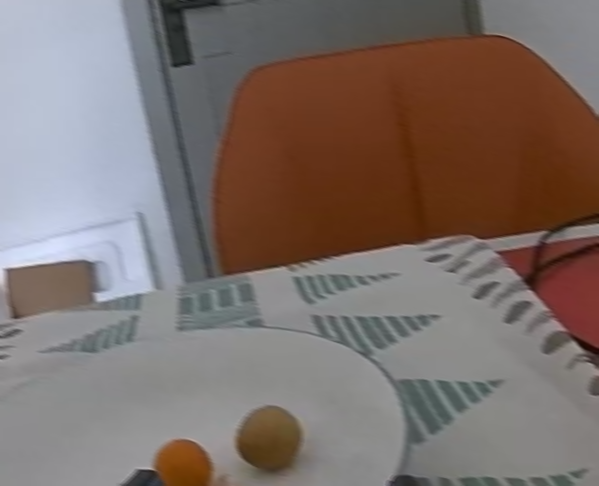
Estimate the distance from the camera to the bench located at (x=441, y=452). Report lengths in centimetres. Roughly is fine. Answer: 27 cm
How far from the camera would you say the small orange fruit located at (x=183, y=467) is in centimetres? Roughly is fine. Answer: 25 cm
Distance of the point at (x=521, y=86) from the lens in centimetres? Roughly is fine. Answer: 77 cm
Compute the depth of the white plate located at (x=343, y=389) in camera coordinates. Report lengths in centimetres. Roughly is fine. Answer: 28 cm
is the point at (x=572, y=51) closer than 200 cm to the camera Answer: yes
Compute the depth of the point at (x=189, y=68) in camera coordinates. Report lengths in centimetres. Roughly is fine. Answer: 164 cm
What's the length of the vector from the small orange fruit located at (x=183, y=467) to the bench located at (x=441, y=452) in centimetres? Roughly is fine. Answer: 11 cm
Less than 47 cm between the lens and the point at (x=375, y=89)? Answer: no
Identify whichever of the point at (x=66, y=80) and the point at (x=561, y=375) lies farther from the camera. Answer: the point at (x=66, y=80)
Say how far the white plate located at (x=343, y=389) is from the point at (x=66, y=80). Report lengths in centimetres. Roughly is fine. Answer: 156 cm
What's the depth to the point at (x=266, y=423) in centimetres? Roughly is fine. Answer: 27 cm
